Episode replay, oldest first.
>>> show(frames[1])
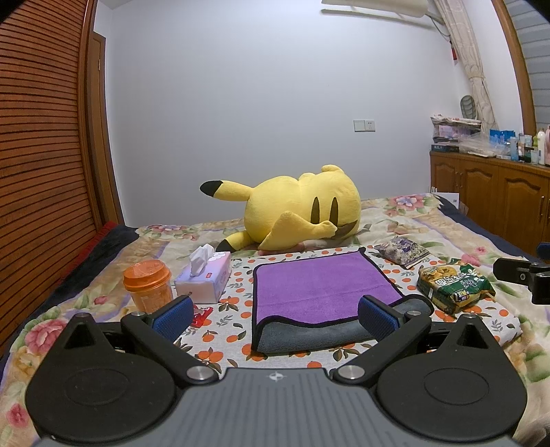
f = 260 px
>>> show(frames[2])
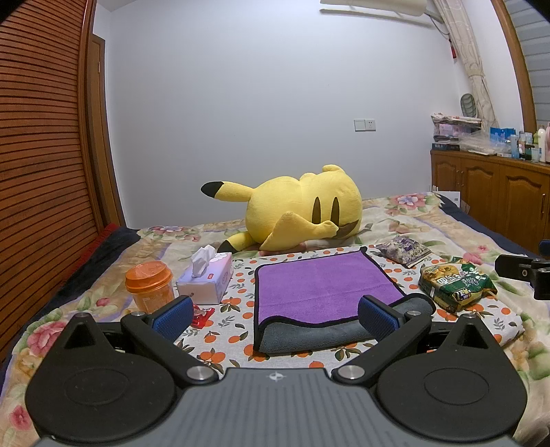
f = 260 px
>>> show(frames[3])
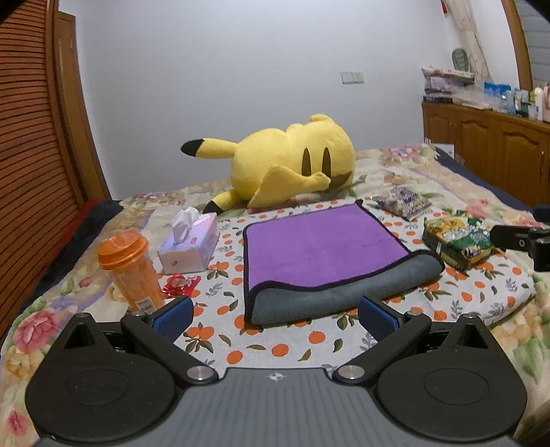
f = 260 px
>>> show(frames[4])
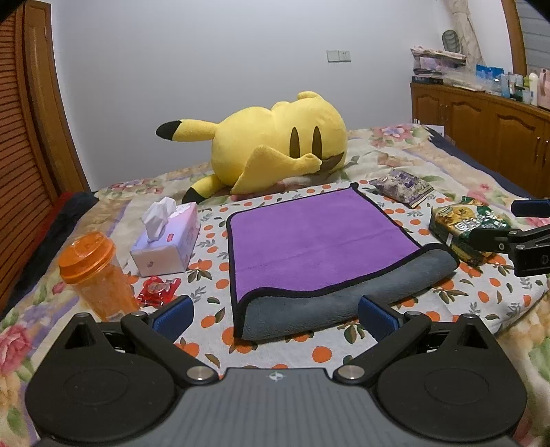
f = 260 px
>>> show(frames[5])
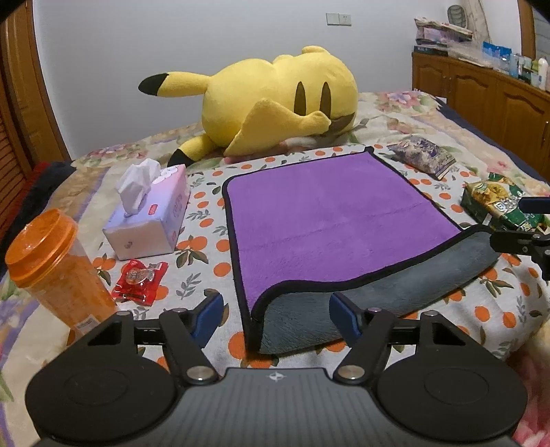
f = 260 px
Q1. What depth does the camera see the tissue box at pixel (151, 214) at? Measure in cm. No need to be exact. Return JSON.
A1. {"value_cm": 28}

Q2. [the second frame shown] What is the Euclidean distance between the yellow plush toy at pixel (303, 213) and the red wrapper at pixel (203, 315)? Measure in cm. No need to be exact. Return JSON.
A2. {"value_cm": 44}

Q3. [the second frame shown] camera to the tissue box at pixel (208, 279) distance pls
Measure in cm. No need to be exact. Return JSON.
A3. {"value_cm": 50}

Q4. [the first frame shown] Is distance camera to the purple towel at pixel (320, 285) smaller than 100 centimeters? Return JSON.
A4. {"value": true}

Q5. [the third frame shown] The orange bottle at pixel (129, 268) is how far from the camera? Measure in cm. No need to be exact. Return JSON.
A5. {"value_cm": 30}

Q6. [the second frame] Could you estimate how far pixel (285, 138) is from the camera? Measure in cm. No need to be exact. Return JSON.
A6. {"value_cm": 172}

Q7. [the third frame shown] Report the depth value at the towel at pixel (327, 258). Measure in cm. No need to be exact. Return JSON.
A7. {"value_cm": 44}

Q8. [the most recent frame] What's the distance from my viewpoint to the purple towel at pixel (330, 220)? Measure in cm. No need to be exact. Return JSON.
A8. {"value_cm": 32}

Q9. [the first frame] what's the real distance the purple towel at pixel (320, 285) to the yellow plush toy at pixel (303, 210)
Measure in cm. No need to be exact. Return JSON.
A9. {"value_cm": 31}

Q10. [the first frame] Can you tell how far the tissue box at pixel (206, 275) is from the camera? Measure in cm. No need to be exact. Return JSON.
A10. {"value_cm": 51}

